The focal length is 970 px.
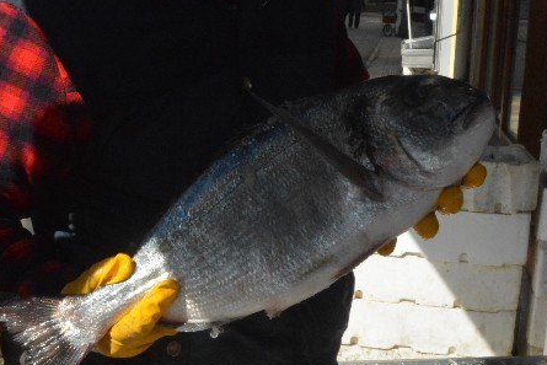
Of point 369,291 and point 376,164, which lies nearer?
point 376,164

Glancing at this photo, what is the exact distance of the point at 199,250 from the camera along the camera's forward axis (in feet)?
5.62

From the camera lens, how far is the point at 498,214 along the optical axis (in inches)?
171

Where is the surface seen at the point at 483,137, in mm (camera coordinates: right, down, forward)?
(385, -84, 1802)

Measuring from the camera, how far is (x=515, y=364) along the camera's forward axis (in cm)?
408

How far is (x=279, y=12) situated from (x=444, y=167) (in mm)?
470

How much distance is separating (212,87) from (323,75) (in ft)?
1.00

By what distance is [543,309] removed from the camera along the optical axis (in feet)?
14.4

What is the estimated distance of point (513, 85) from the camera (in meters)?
6.72

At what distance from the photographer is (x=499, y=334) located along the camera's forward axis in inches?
177

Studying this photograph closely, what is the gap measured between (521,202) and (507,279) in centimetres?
36

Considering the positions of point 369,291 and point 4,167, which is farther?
point 369,291

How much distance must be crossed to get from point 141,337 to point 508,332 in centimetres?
317

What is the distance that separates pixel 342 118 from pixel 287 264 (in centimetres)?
28

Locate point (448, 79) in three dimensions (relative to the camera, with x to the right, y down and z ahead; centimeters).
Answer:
(34, -20, 188)

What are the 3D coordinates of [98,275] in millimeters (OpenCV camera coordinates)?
(-299, 160, 1648)

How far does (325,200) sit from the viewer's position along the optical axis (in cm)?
175

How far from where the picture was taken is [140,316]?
5.32 feet

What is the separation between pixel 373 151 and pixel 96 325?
575 millimetres

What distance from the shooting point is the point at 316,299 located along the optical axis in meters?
1.98
